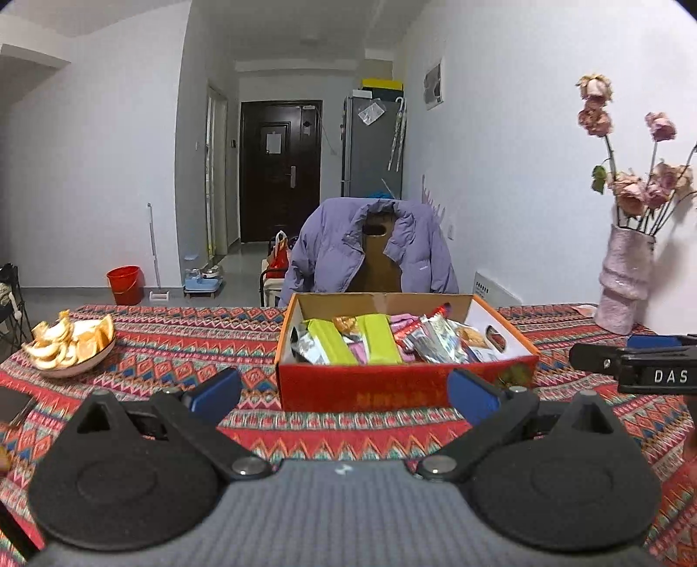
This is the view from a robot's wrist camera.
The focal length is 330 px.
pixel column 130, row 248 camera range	2.42 m
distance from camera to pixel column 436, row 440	0.32 m
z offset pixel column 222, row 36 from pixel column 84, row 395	2.32 m
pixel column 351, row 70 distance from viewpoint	3.75 m
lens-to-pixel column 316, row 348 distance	0.45 m
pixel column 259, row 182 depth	4.45 m
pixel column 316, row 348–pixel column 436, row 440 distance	0.21 m
